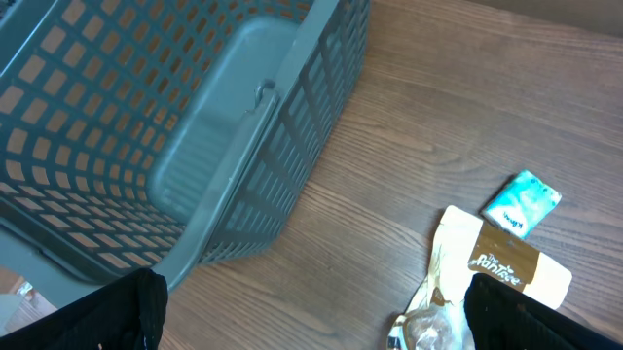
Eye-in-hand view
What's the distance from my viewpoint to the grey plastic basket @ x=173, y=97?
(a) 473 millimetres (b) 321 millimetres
(a) 473 millimetres
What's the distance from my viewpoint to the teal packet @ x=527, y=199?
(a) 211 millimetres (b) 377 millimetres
(b) 377 millimetres
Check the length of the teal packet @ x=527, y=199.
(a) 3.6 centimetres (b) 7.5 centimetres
(b) 7.5 centimetres
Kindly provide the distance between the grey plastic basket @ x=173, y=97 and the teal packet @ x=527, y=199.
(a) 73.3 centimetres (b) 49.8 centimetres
(b) 49.8 centimetres
